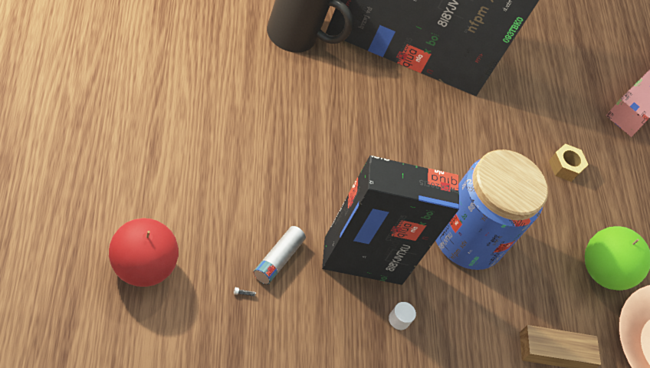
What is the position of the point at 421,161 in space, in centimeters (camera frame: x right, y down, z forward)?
(11.6, -2.7, 112.7)

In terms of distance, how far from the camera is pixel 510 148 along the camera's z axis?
3.865ft

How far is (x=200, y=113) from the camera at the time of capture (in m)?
1.08

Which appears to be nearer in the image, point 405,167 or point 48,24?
point 405,167

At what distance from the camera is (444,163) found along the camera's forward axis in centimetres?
113.5

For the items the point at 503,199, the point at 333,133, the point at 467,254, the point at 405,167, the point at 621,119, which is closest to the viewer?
the point at 405,167

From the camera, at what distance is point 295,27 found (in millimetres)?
1128

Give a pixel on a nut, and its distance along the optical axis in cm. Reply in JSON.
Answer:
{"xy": [572, 158], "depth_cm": 118.5}

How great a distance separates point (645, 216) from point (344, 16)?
45.5 centimetres

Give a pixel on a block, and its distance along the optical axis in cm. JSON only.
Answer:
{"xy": [559, 347], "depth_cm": 101.3}

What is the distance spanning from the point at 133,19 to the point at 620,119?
0.64 metres

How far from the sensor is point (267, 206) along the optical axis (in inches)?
40.64

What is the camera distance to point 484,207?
0.97 m

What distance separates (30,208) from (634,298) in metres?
0.68

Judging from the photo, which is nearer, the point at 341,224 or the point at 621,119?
the point at 341,224

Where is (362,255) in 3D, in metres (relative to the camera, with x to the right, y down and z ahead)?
(0.040, 0.075, 0.978)

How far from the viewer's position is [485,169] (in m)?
0.98

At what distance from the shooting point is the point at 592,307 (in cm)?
107.8

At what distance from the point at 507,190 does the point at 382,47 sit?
304mm
